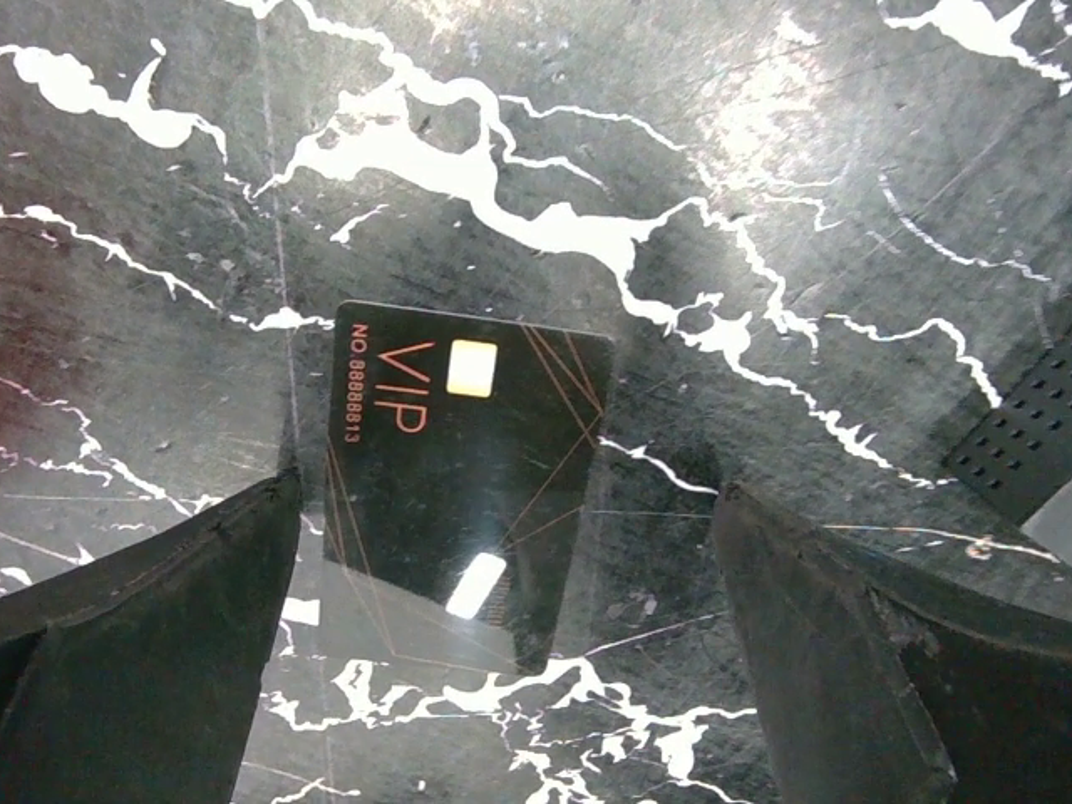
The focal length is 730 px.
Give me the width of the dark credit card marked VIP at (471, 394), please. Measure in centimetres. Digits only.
5.3

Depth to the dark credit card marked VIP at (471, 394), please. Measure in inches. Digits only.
5.6

